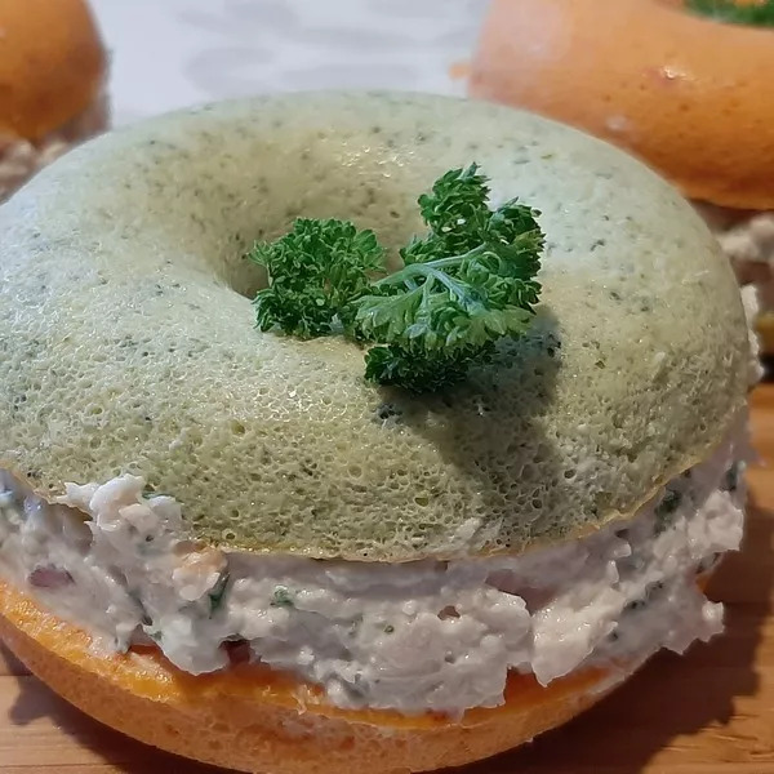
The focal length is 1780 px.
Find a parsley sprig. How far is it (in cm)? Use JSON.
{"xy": [418, 296], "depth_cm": 19.5}
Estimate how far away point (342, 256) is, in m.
0.220
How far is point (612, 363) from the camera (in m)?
0.219
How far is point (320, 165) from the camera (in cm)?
26.8
